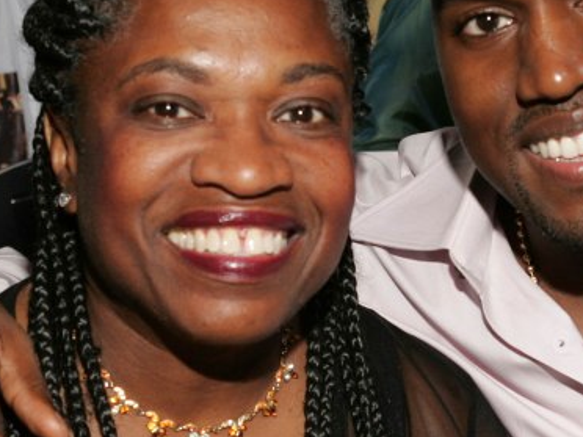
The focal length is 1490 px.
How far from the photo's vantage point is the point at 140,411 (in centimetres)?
163

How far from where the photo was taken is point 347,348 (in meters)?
1.70

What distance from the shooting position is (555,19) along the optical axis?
1.81 m

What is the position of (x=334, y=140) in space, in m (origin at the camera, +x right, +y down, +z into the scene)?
(0.05, -0.08, 1.56)

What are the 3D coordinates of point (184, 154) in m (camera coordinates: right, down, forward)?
(-0.11, -0.06, 1.49)

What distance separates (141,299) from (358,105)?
368 mm

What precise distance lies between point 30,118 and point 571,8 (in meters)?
2.29

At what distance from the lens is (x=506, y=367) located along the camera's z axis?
1.86 metres

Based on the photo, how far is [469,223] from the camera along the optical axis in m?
1.98

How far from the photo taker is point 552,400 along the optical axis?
5.97 feet

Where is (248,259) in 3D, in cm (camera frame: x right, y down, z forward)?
(-4, 4, 150)

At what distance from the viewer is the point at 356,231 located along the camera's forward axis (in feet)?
6.60

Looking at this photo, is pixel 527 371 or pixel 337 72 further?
pixel 527 371

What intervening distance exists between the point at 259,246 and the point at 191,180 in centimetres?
9

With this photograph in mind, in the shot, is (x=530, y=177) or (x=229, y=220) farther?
(x=530, y=177)

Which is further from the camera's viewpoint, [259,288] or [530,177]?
[530,177]

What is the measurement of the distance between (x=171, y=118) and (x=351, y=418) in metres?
0.41

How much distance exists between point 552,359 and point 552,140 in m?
0.27

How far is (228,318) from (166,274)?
75 mm

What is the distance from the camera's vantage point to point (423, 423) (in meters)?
1.69

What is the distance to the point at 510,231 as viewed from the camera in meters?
2.04
